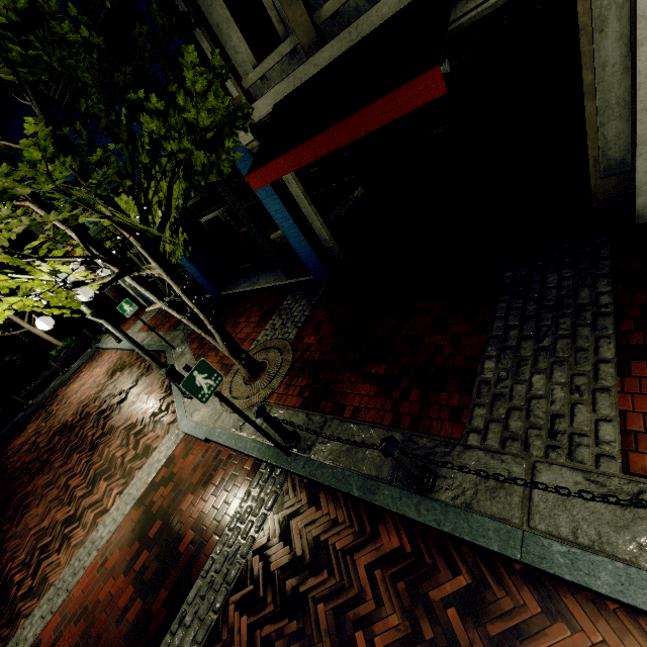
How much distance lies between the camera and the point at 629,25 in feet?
11.1

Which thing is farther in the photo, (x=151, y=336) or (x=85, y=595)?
(x=151, y=336)

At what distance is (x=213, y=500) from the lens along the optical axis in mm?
4926

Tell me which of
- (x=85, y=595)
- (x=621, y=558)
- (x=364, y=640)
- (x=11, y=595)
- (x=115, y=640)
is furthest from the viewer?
(x=11, y=595)

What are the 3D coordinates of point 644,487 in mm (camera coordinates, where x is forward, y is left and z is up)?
(2527, -2508, -1283)

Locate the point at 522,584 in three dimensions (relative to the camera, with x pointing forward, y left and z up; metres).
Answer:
(2.60, -1.60, -2.10)

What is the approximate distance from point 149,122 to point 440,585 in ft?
17.8

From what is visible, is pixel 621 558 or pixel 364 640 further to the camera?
pixel 364 640

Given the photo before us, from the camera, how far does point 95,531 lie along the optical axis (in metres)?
5.89

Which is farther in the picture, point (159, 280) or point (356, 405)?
point (159, 280)

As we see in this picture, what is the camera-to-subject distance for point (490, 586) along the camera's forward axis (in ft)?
8.83

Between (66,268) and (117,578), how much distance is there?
4.75m

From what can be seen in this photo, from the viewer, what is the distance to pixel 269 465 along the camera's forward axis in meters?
4.85

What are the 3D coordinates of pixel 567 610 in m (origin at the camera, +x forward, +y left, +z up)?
(2.39, -1.80, -2.12)

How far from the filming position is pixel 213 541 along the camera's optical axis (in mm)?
4410

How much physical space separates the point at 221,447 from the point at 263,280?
5478 mm

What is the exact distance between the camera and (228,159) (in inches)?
147

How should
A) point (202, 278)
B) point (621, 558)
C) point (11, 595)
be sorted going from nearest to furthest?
point (621, 558), point (11, 595), point (202, 278)

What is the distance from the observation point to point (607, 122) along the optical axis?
3.99 metres

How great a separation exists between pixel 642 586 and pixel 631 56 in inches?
195

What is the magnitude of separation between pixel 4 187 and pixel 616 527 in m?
5.24

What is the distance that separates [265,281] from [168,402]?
4.23m

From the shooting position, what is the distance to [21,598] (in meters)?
5.65
